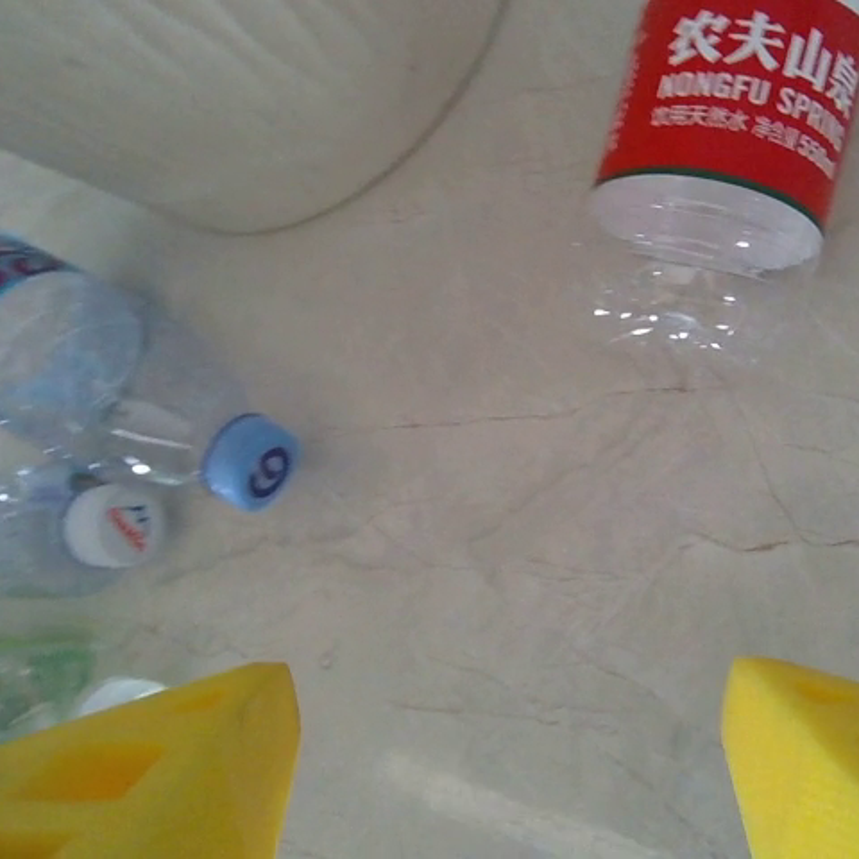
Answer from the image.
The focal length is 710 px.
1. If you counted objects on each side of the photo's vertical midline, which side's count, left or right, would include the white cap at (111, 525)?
left
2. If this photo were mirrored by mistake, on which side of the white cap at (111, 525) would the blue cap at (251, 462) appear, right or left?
left
